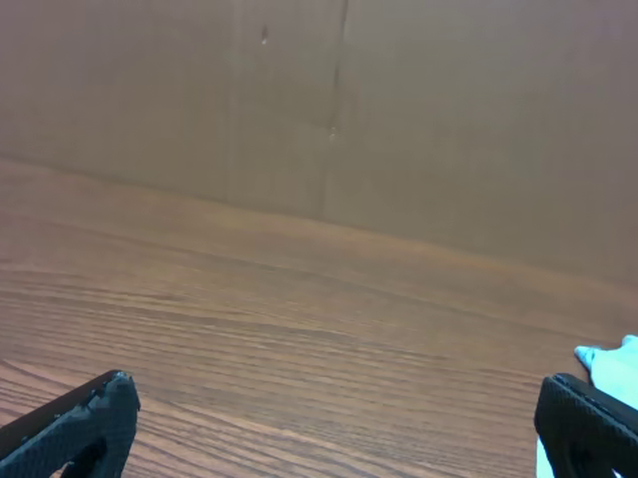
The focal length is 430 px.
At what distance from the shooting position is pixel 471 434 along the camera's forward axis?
1.046ft

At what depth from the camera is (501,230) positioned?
594mm

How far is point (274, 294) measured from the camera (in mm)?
459

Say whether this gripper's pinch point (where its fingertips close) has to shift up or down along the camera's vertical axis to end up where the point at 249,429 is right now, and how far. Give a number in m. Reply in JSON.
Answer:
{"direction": "down", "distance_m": 0.099}

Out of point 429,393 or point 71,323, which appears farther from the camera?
point 71,323

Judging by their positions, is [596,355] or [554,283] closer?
[596,355]

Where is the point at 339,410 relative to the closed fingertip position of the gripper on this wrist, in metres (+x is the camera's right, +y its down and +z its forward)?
(0.012, 0.096, 0.232)

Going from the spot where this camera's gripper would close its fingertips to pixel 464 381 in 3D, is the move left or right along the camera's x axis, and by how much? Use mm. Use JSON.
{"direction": "right", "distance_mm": 123}

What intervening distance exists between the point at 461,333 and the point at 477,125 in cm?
27.4

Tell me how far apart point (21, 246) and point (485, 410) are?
0.499 meters

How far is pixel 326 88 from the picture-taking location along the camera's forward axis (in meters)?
0.566

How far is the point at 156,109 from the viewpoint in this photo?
62.8 centimetres

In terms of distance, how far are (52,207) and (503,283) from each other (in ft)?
1.950

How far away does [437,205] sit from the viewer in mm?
600

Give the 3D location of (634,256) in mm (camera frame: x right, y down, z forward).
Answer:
(433, 25, 569)

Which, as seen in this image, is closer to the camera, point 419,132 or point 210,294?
point 210,294

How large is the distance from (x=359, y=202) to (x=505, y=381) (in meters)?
0.324

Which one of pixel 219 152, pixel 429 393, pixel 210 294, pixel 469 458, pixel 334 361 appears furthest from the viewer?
pixel 219 152

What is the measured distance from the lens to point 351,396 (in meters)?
0.341

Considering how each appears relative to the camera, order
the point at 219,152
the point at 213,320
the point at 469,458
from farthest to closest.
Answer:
the point at 219,152, the point at 213,320, the point at 469,458

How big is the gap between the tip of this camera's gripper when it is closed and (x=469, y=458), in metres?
0.259

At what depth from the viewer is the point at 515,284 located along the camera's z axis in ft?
1.760

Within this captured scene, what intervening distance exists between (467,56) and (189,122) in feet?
1.269

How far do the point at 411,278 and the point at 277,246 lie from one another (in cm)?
17.4

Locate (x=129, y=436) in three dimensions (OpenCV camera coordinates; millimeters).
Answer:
(-41, 43, 94)

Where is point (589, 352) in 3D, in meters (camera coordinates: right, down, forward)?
(0.265, 0.111, 0.410)

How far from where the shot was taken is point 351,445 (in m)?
0.300
